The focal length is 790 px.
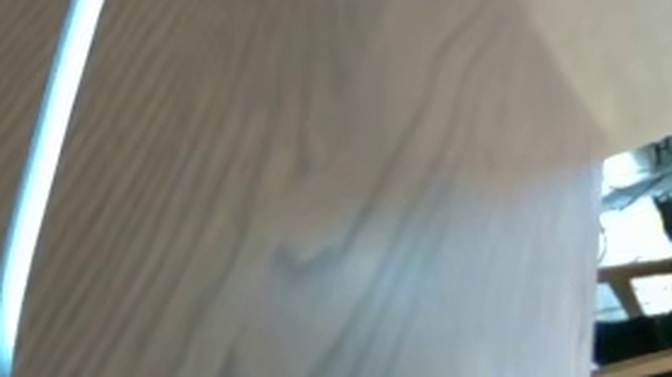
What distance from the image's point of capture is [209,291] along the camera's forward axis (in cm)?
28.4

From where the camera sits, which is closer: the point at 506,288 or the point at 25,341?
the point at 25,341

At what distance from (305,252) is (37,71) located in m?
0.134

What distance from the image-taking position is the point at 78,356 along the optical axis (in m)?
0.231

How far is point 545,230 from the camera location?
0.556 m

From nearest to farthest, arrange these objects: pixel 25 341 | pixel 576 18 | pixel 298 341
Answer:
pixel 25 341 → pixel 298 341 → pixel 576 18

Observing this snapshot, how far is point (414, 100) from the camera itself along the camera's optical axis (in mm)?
465

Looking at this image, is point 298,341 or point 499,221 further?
point 499,221

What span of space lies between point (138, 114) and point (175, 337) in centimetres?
8.3

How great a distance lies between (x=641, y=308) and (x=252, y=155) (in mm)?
1859

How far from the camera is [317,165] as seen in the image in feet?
1.205

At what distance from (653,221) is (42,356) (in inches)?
94.21

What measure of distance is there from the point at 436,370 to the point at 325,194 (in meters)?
0.106

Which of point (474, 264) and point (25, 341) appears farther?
point (474, 264)

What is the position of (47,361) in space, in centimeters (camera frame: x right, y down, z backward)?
(-8.6, 5.1, -22.2)

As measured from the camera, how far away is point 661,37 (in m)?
0.656

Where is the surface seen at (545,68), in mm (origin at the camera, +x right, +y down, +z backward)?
(166, -94, -663)

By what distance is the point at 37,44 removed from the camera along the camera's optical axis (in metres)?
0.261

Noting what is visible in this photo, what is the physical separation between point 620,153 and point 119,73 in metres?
0.549

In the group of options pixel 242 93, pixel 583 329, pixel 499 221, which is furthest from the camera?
pixel 583 329

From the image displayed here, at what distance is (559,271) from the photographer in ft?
1.809

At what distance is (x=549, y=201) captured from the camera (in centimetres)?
58.1

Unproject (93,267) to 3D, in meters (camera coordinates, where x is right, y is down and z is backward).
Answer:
(-0.079, 0.025, -0.248)
